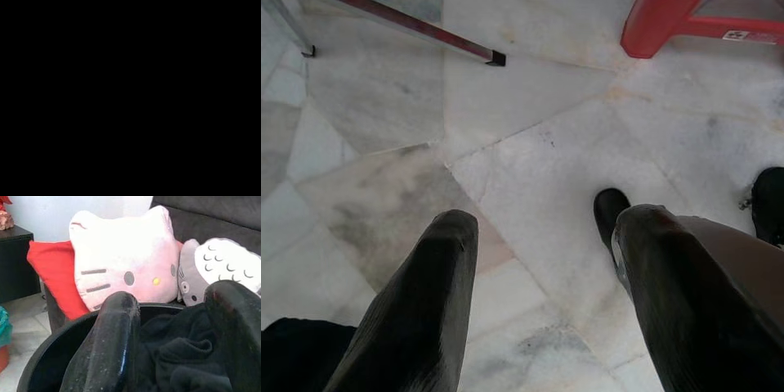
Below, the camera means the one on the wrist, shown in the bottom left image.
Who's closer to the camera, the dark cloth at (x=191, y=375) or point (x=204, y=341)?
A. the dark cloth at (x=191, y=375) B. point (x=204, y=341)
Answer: A
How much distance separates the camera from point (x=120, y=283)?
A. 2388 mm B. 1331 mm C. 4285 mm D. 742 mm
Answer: D
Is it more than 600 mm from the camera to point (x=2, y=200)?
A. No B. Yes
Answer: B
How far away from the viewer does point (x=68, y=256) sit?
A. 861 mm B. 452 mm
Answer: A
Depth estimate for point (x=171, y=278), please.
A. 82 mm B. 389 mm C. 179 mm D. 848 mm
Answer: D
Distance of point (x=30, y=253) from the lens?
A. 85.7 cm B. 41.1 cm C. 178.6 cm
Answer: A
